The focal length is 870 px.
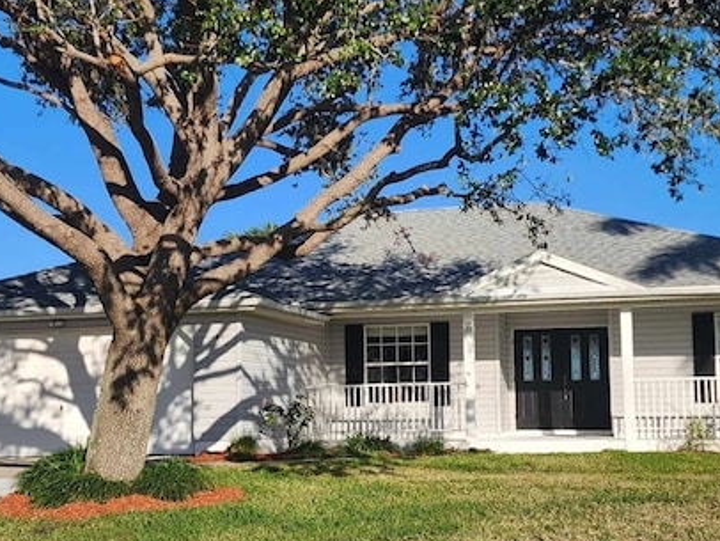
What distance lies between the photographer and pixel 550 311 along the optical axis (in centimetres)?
1636

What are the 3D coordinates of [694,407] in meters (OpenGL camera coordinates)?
(5.83, -2.38, -14.90)

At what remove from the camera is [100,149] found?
10.7m

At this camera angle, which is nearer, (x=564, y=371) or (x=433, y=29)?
(x=433, y=29)

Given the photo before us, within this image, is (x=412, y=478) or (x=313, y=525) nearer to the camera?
(x=313, y=525)

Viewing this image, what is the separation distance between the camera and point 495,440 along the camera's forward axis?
15216 mm

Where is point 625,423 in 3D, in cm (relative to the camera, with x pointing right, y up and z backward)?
(455, -262, -1466)

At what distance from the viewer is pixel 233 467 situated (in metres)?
12.9

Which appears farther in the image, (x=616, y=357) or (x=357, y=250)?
(x=357, y=250)

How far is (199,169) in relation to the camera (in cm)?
1010

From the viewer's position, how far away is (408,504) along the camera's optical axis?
902cm

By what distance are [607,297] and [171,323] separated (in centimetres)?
817

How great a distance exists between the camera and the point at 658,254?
55.3 ft

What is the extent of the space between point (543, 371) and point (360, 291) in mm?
3866

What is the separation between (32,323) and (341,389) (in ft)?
19.2

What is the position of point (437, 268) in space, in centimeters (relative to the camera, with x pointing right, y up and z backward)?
(157, 3, -1761)

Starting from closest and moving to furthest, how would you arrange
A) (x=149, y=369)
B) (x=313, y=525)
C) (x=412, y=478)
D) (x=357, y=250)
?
1. (x=313, y=525)
2. (x=149, y=369)
3. (x=412, y=478)
4. (x=357, y=250)

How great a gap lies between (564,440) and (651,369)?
2.34 m

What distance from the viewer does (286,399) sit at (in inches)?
627

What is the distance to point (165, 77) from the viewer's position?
424 inches

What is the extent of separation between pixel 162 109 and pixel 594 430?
9.90 metres

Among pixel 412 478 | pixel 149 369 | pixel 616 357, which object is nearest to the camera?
pixel 149 369

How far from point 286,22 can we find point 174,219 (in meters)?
2.65
